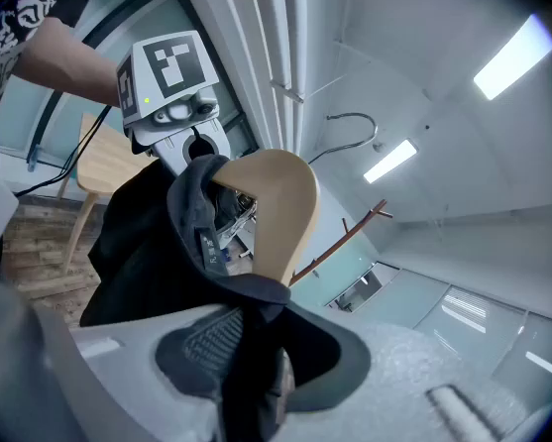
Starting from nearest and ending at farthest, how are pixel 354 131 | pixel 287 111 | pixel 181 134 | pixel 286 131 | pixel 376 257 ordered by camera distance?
pixel 181 134 → pixel 287 111 → pixel 286 131 → pixel 354 131 → pixel 376 257

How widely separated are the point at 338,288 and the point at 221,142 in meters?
3.934

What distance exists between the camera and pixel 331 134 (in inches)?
120.25

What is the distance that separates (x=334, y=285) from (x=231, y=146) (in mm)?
3695

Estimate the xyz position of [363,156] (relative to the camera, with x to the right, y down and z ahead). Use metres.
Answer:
(1.804, -1.339, 2.781)

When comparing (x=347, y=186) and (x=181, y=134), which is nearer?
(x=181, y=134)

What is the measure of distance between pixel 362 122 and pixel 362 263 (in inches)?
117.52

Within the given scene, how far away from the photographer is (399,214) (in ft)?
9.959

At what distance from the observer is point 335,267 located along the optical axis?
133.00 inches

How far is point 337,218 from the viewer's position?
3.482 meters

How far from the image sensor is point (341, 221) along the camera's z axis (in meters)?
3.464

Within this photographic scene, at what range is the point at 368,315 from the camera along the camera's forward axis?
2073 mm

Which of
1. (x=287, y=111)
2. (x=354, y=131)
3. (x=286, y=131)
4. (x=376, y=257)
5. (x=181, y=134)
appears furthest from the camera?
(x=376, y=257)

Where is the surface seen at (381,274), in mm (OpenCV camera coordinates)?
(2517, 1219, 3088)

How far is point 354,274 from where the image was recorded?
3.323 meters

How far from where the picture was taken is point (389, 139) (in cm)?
196.3

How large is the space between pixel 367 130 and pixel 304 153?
5.389ft

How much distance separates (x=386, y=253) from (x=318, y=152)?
3.031 m

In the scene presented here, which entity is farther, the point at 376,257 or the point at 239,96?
the point at 376,257

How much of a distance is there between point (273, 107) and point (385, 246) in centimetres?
379.4

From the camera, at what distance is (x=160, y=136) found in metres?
0.123

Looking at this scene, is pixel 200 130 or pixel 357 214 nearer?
pixel 200 130

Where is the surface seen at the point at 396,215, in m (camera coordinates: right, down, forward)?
(2.940, -0.161, 3.161)
